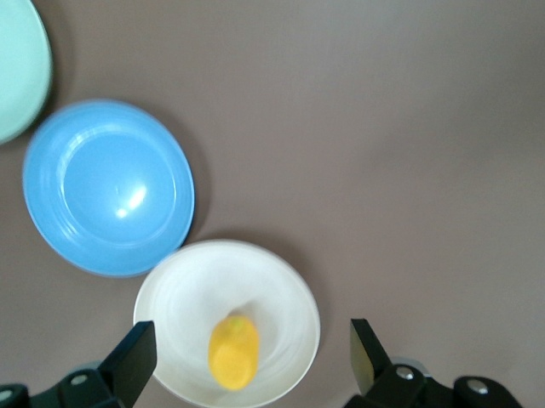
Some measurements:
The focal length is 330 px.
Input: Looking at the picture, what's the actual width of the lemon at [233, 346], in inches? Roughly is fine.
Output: The real-world width of the lemon at [233, 346] is close to 2 in.
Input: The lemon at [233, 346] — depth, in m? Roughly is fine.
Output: The distance between the lens and the lemon at [233, 346] is 0.35 m.
